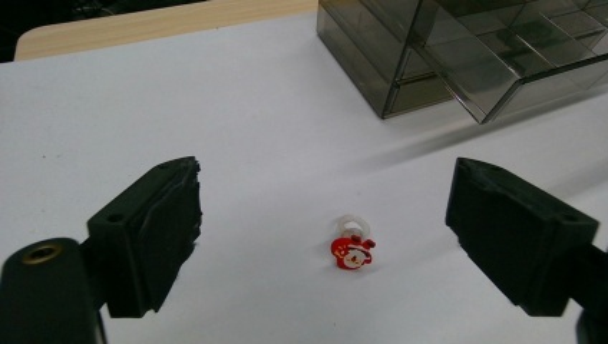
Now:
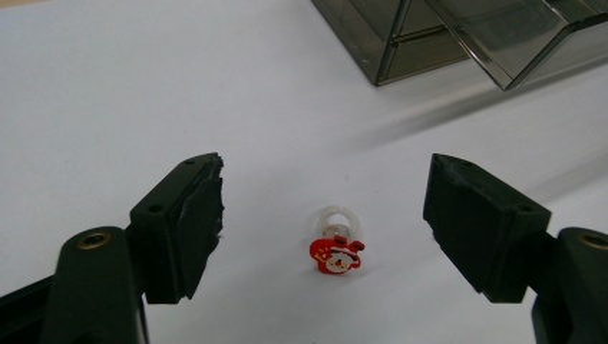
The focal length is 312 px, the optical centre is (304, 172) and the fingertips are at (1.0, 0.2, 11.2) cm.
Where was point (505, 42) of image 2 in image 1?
[482, 86]
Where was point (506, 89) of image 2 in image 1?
[482, 123]
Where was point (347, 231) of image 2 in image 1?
[361, 233]
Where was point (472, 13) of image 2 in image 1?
[455, 64]
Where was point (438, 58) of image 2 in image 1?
[432, 96]
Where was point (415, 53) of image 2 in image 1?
[413, 93]
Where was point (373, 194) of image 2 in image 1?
[382, 205]
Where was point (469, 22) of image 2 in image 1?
[453, 70]
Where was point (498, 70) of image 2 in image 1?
[475, 108]
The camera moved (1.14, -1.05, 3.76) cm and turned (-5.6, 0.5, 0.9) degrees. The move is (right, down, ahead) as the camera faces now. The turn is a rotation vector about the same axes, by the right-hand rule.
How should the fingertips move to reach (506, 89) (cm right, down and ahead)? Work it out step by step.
In image 1: (482, 123)
Lens distortion: small
Corrected for the turn = (482, 123) rotated by (5.6, -0.5, -0.9) degrees = (481, 89)
Parallax in x = 481 − 506 = -25 px
Pixels from centre = 481 − 304 = 177 px
Depth = (focal length × move right − pixels from centre × move ahead) / parallax = (312 × 1.14 − 177 × 3.76) / (-25) = (355.68 − 665.52) / (-25) = -309.84 / (-25) = 12.4 cm
Right of the camera = (x − centre x) × depth / focal length = (506 − 304) × 12.4 / 312 = 8.0 cm
Down from the camera = (y − centre y) × depth / focal length = (89 − 172) × 12.4 / 312 = -3.3 cm
From the fingertips = (right, down, depth) − fingertips = (8.0, -3.3, 12.4) − (1.0, 0.2, 11.2) = (7.0, -3.5, 1.2) cm
Between the fingers? no
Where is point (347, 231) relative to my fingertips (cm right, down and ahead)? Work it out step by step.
In image 1: (361, 233)
Lens distortion: small
Corrected for the turn = (361, 233) rotated by (5.6, -0.5, -0.9) degrees = (358, 201)
Parallax in y = 201 − 231 = -30 px
Pixels from centre = 201 − 172 = 29 px
Depth = (focal length × move down − pixels from centre × move ahead) / parallax = (312 × (-1.05) − 29 × 3.76) / (-30) = (-327.6 − 109.04) / (-30) = -436.64 / (-30) = 14.6 cm
Right of the camera = (x − centre x) × depth / focal length = (347 − 304) × 14.6 / 312 = 2.0 cm
Down from the camera = (y − centre y) × depth / focal length = (231 − 172) × 14.6 / 312 = 2.8 cm
From the fingertips = (right, down, depth) − fingertips = (2.0, 2.8, 14.6) − (1.0, 0.2, 11.2) = (1.0, 2.6, 3.4) cm
Between the fingers? no
